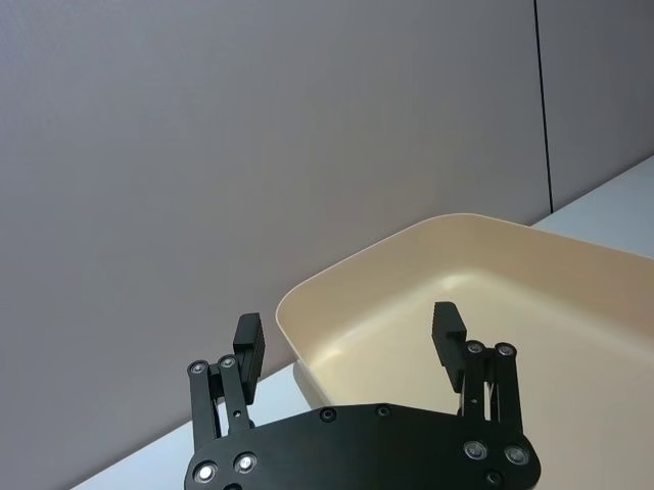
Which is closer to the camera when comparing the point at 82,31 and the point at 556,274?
the point at 82,31

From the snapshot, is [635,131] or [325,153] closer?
[325,153]

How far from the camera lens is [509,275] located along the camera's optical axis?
1.355 feet

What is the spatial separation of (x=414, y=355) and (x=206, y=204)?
0.23 metres

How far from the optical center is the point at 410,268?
44.6 centimetres

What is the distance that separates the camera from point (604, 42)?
518 millimetres

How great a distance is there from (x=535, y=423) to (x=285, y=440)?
24.2cm

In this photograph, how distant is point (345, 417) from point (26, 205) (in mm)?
278

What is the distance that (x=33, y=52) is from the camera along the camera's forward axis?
255 mm

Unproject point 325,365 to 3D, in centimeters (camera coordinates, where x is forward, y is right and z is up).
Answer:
(37.1, -0.1, -11.0)

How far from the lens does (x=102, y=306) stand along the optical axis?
0.33 metres

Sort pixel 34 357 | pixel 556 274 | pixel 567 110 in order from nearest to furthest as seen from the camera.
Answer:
pixel 34 357, pixel 556 274, pixel 567 110

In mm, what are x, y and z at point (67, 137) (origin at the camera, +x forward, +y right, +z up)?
(278, -180, 77)

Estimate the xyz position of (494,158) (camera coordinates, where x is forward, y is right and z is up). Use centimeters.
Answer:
(48.7, 20.4, 10.7)

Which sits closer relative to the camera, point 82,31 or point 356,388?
point 82,31

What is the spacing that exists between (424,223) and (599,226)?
237mm

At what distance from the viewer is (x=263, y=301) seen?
0.40 metres

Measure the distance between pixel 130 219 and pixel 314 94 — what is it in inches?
7.36

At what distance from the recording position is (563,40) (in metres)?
0.48

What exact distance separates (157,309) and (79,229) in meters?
0.09

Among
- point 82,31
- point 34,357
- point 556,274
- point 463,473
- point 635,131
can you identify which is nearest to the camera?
point 463,473

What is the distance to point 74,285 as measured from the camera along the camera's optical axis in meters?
0.31

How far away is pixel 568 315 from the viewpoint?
0.36 metres
